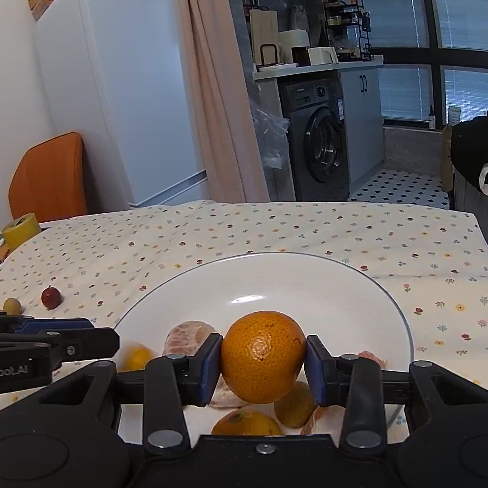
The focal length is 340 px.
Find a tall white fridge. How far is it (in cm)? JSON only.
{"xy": [108, 38], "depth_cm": 78.9}
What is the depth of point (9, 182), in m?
1.077
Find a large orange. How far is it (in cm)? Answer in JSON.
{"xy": [264, 345], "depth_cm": 12.4}
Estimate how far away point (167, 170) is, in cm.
110.7
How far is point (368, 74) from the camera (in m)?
2.067
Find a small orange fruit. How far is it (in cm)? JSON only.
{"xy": [241, 422], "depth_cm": 15.6}
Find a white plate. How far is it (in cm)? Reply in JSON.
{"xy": [332, 300], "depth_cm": 24.8}
